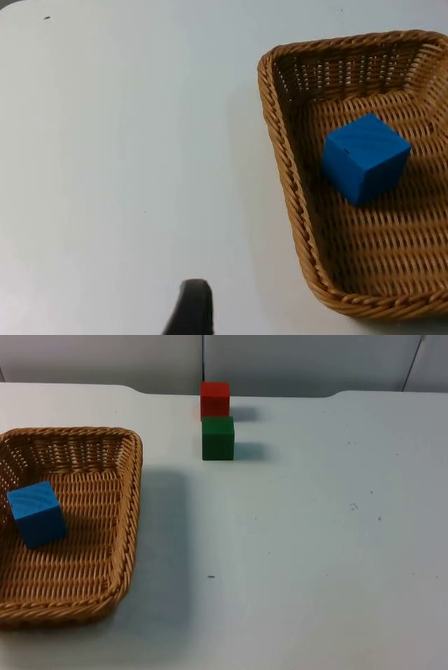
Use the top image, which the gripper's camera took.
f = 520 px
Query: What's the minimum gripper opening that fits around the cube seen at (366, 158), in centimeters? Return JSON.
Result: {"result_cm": 7.3}
